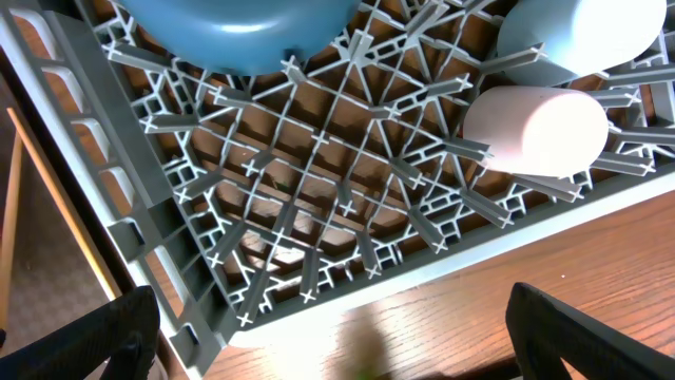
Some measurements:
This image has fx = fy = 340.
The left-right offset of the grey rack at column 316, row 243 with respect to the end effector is 1.9 centimeters left.
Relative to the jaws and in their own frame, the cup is 13.3 centimeters right, 1.6 centimeters up and 14.8 centimeters forward.
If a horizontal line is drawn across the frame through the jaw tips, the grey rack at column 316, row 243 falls above it.
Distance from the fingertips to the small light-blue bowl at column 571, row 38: 23.5 centimeters.
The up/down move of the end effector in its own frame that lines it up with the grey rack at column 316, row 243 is 11.9 centimeters down.
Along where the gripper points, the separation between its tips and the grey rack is 21.6 centimeters.
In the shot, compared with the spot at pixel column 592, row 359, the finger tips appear higher.
